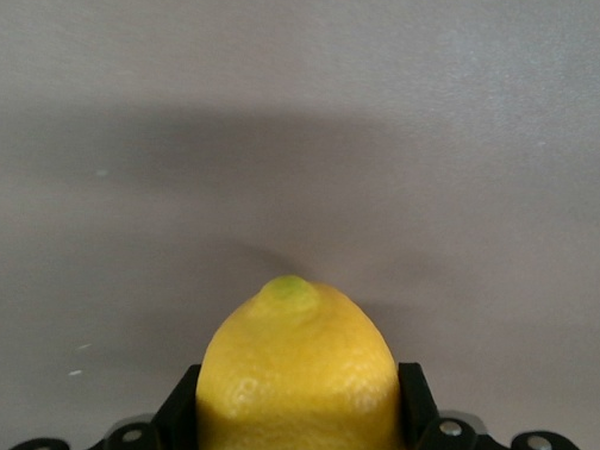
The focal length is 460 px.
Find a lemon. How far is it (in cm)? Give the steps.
Location: (299, 379)
Endpoints: (197, 387), (398, 387)
Size in the image = 398 - 197 = 201 px
Actual size ~ 5.8 cm
Distance = focal length * actual size / size in the image = 460 * 5.8 / 201 = 13.3 cm
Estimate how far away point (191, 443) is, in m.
0.130
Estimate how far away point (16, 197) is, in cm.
19.5
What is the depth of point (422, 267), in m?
0.196
